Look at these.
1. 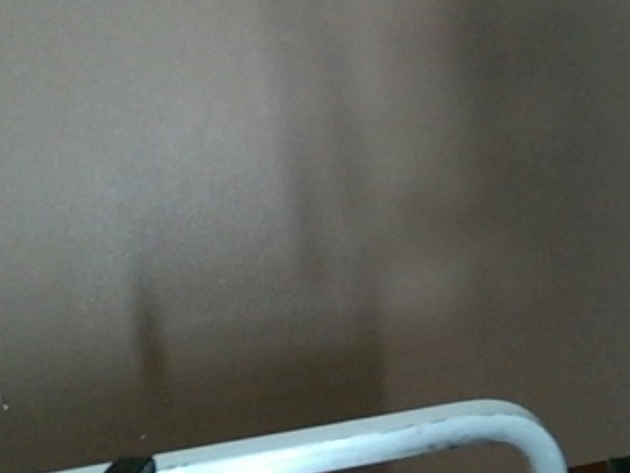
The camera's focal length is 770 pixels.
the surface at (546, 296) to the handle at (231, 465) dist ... 0.17m
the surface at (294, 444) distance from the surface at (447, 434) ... 0.04m
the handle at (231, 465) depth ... 0.19m
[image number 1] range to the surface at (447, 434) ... 0.18m
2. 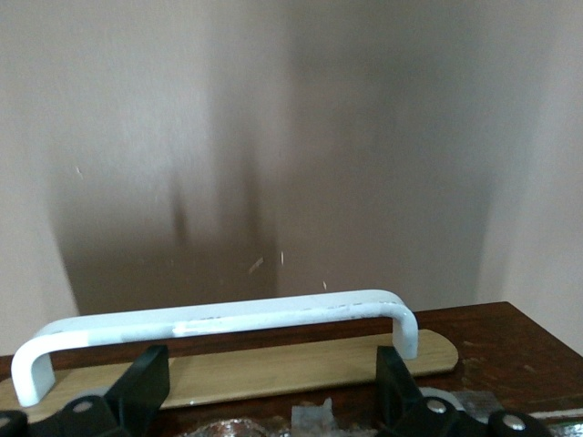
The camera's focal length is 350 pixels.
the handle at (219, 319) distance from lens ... 0.14m
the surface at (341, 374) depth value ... 0.16m
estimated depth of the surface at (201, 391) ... 0.15m
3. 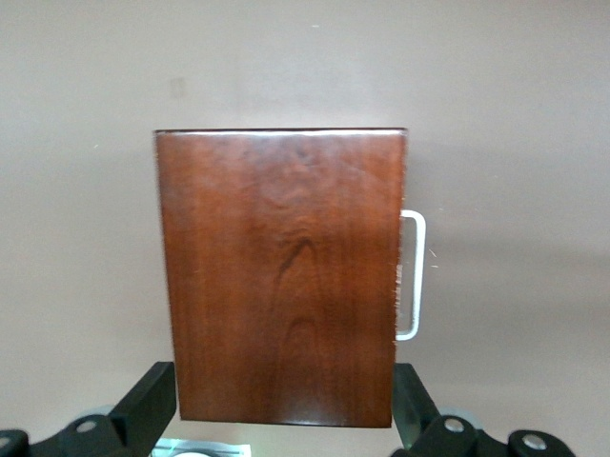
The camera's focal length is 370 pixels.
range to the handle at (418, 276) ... 0.60m
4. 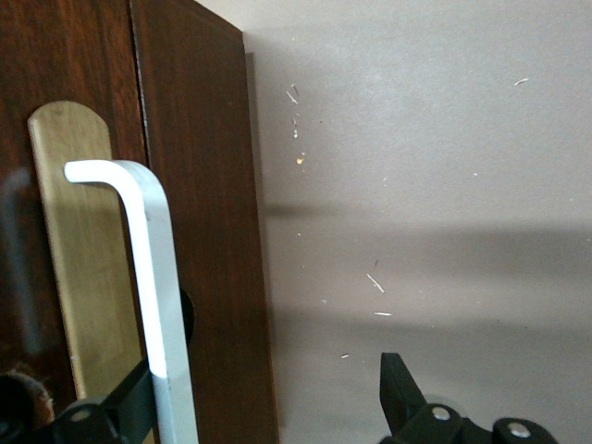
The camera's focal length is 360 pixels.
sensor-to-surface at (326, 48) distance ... 0.23m
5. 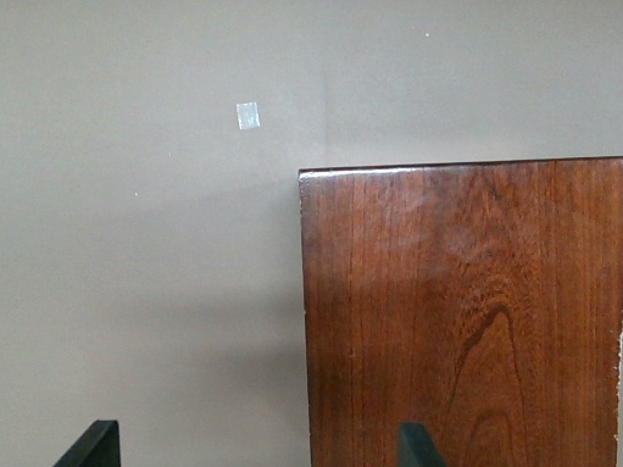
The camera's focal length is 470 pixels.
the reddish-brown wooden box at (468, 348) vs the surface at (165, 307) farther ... the surface at (165, 307)
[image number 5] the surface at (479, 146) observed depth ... 0.58m
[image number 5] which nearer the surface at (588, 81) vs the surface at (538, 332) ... the surface at (538, 332)
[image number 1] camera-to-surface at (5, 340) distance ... 0.32m
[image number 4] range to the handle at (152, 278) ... 0.12m
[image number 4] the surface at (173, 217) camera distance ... 0.18m
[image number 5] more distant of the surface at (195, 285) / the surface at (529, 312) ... the surface at (195, 285)
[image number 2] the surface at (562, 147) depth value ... 0.30m
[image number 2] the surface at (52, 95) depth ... 0.24m
